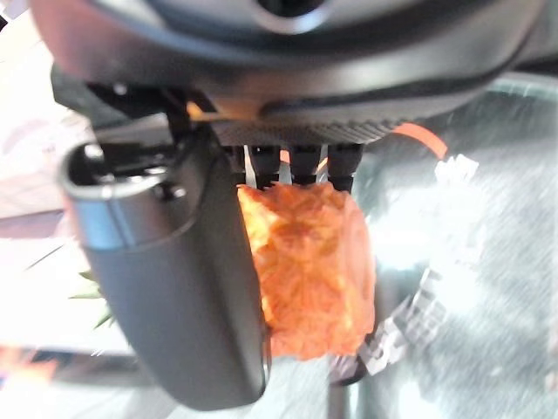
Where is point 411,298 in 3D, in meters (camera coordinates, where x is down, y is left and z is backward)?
(0.051, -0.085, -0.166)

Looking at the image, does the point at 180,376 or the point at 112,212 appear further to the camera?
the point at 180,376

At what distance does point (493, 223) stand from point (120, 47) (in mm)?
206

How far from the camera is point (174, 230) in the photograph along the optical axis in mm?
52

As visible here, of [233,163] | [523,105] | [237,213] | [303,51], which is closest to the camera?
[303,51]

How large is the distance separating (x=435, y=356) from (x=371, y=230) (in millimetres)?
89

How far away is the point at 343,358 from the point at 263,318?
0.103 m

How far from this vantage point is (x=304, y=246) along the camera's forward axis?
0.341ft

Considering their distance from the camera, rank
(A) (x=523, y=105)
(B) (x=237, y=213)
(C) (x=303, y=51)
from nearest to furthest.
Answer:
(C) (x=303, y=51) < (B) (x=237, y=213) < (A) (x=523, y=105)

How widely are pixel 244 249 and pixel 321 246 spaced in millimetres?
45

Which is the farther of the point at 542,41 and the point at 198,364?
the point at 198,364

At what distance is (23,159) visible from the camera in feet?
2.130

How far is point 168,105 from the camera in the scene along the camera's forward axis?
0.049 metres

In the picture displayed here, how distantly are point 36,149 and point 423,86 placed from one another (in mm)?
832

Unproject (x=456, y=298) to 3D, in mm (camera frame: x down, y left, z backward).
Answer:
(48, -106, -155)

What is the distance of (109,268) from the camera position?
0.053m

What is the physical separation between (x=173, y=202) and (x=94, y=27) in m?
0.028

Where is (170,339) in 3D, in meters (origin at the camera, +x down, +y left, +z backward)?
(0.029, 0.025, -0.063)

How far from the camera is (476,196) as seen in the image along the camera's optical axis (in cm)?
17.8

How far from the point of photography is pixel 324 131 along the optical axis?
2.83 inches

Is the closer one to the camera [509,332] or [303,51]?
[303,51]

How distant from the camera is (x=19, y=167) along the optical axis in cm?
67.5

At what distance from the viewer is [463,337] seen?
0.145 metres
